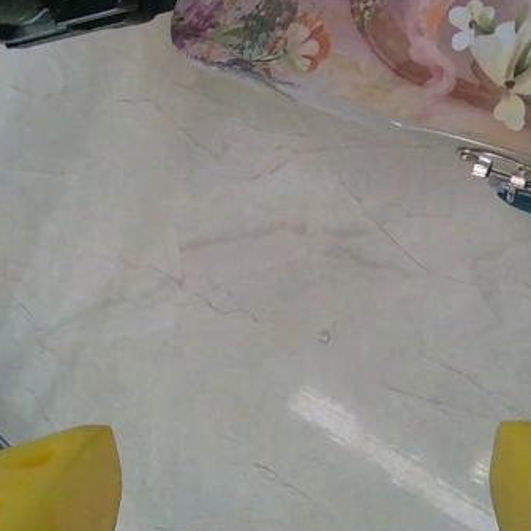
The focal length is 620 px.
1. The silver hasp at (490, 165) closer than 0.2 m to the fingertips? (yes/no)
yes
